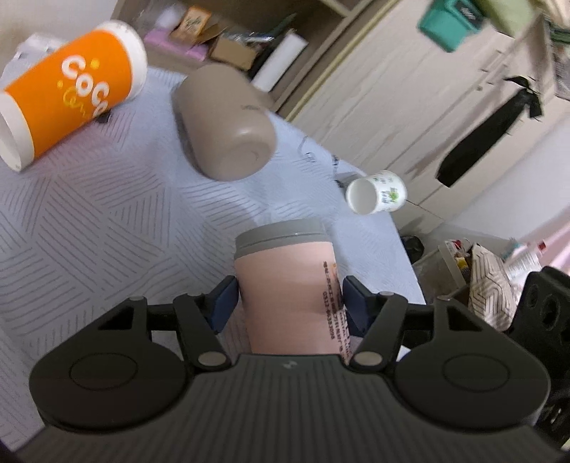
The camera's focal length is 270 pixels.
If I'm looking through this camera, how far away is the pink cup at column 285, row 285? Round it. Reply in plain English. Roughly 5 inches.
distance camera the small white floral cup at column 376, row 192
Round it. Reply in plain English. About 14 inches from the camera.
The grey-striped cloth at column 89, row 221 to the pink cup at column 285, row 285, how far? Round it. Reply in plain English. Somewhere around 5 inches.
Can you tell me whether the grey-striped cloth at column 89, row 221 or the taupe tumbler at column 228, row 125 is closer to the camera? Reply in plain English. Closer: the grey-striped cloth
